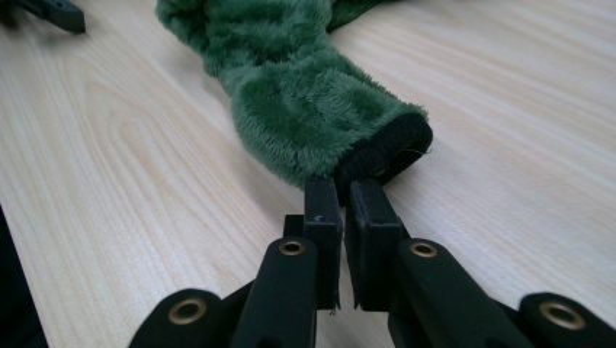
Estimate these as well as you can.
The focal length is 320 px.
Relative to the camera, the point at x=379, y=28 sits at a depth of 17.9 centimeters.
The camera depth at the point at x=144, y=36 is 21.4 centimeters.
The distance separating the point at x=379, y=28 and the point at x=481, y=203 is roughly 11.3 centimeters.
With the point at x=132, y=322 set to zero depth, the point at x=230, y=93 sits at 2.8 centimeters.
